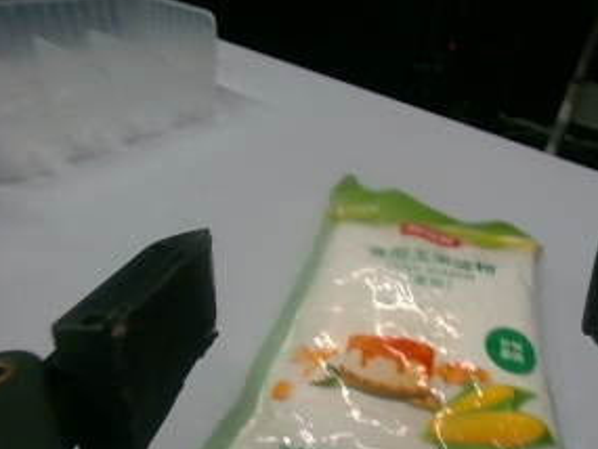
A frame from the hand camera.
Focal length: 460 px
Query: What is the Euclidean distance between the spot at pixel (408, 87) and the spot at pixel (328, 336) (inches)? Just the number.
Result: 67.4
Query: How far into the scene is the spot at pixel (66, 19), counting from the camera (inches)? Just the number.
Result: 18.6
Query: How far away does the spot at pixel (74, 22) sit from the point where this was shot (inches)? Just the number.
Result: 18.8
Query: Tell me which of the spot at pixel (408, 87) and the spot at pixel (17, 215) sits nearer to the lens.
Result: spot at pixel (17, 215)
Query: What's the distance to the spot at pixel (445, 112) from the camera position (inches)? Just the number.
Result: 83.2
